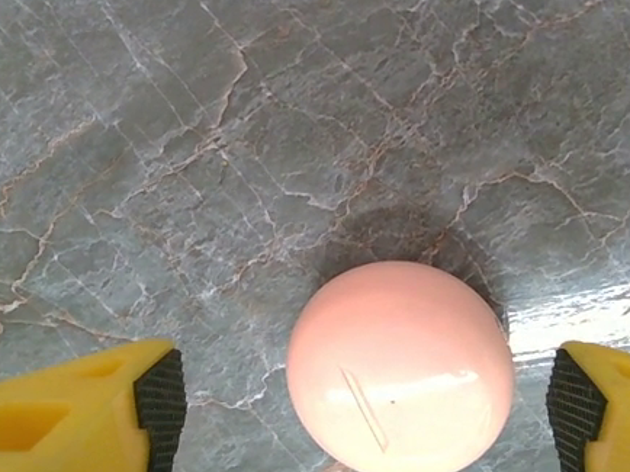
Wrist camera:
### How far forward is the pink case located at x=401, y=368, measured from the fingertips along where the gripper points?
14 mm.

